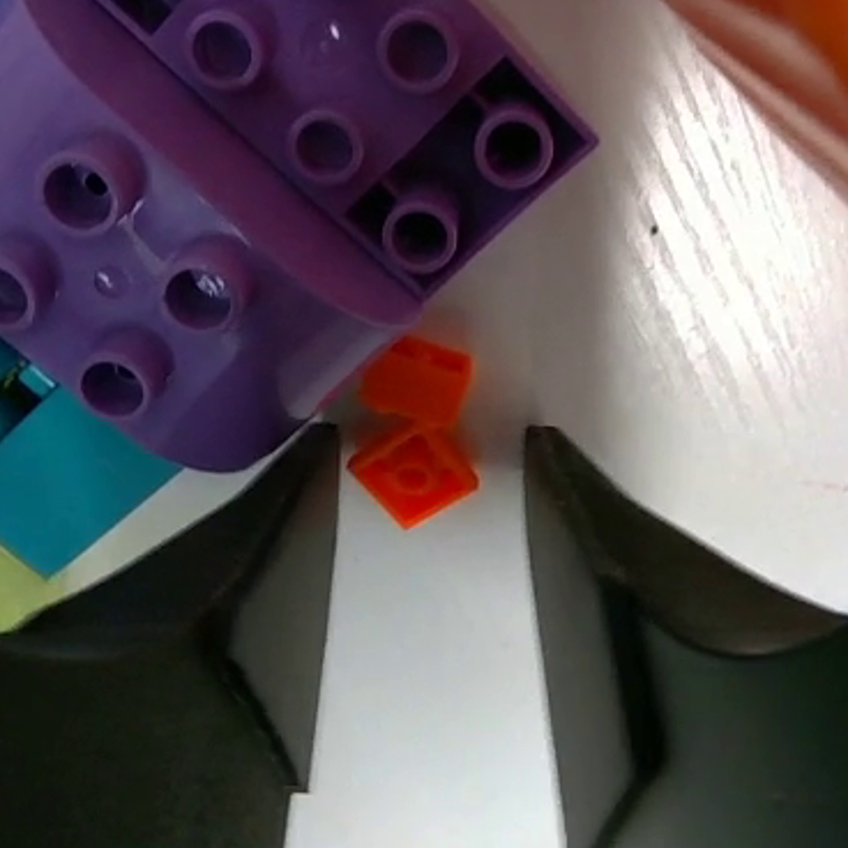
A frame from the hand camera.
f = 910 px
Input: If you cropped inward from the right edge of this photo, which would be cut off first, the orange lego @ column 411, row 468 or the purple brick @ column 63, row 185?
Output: The orange lego
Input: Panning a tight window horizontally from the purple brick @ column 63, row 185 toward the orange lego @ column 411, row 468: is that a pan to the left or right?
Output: Right
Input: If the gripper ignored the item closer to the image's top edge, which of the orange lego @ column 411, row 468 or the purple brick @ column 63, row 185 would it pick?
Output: The orange lego
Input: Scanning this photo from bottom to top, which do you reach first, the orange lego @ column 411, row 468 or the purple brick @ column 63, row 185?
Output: The orange lego
